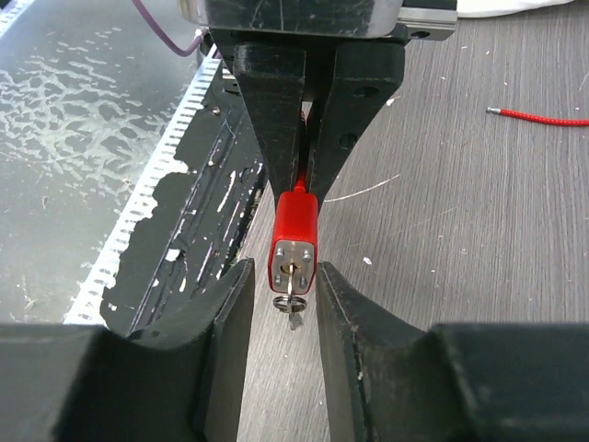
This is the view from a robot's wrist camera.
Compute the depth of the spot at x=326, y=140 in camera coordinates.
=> I'd estimate 14.6 centimetres.
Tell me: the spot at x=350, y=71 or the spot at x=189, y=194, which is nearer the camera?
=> That's the spot at x=350, y=71.
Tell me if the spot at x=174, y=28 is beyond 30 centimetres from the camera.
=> Yes.
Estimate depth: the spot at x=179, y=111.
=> I'd say 42.6 centimetres.
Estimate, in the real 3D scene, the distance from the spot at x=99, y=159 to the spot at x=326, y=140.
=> It comes to 35.0 centimetres.
